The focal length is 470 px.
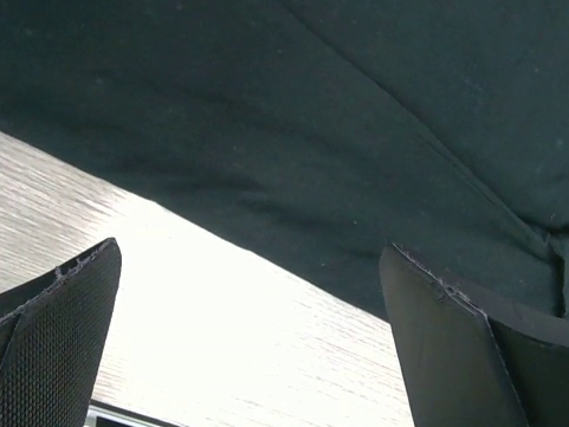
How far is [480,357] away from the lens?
0.087 meters

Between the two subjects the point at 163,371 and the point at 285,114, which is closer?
the point at 285,114

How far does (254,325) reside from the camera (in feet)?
1.013

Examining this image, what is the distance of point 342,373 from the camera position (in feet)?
1.138

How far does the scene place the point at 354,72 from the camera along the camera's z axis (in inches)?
10.36

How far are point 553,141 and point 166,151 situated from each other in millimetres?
260

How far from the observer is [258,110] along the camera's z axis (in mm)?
255

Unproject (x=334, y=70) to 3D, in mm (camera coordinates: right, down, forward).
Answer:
(28, -81, 259)

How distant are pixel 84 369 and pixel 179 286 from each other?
168 millimetres

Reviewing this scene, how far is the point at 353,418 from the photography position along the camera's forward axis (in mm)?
368

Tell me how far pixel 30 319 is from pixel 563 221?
1.203 feet

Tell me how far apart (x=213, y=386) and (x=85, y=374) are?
21.6 cm

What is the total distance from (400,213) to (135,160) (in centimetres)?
16.9

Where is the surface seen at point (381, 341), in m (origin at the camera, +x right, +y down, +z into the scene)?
(0.071, 0.093, 0.347)

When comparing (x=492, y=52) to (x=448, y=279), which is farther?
(x=492, y=52)

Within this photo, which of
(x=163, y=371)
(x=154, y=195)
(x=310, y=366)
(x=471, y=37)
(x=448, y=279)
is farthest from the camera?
(x=310, y=366)

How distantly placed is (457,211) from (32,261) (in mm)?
267

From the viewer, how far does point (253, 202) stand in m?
0.273

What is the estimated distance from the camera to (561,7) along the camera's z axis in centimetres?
28.9

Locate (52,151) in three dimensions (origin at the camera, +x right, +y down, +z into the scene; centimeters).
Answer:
(-11.9, -3.2, 23.1)

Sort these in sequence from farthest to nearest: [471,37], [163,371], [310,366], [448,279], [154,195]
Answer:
[310,366] > [163,371] > [471,37] > [154,195] > [448,279]

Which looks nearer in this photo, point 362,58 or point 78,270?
point 78,270

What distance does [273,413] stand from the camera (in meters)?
0.343
